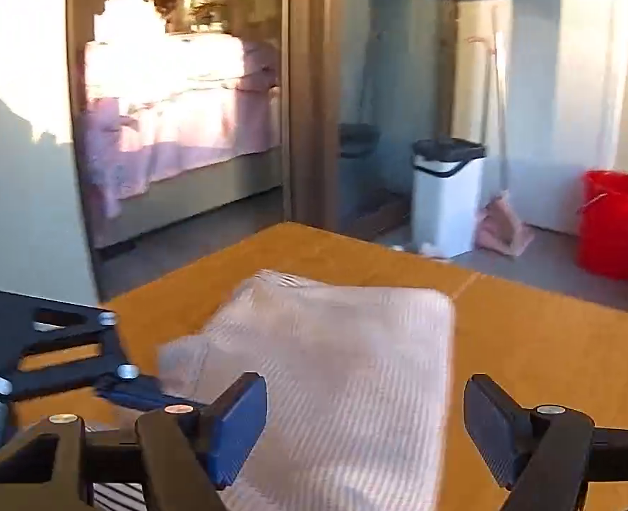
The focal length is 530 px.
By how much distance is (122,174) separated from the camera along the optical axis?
1.650 metres

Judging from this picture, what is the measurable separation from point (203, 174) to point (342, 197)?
528 mm

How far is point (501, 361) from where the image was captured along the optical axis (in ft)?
1.342

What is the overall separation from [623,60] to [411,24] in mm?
870

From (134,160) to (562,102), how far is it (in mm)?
1588

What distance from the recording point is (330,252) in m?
0.611

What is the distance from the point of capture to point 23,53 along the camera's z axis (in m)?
0.738

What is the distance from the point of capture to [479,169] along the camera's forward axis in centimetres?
170.5

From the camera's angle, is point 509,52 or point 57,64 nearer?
point 57,64

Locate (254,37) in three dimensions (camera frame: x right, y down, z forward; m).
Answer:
(-0.238, -0.827, 1.895)

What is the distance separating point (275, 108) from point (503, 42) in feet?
3.128

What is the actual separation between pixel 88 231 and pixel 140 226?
874 mm

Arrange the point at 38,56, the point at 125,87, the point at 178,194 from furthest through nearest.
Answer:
1. the point at 178,194
2. the point at 125,87
3. the point at 38,56

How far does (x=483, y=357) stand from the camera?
1.364ft

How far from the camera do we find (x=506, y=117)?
1.990 m

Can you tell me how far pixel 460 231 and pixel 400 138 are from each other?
2.074ft

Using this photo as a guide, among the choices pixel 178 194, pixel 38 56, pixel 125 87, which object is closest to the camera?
pixel 38 56

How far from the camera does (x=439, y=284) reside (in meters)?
0.537

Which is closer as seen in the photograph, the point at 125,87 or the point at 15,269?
the point at 15,269

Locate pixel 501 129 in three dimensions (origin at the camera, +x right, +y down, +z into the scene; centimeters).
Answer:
(68.8, -47.1, 184.9)

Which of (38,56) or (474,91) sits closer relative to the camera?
(38,56)

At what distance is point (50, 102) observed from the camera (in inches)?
31.70

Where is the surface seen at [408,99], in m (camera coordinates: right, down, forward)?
(0.390, -0.658, 2.144)
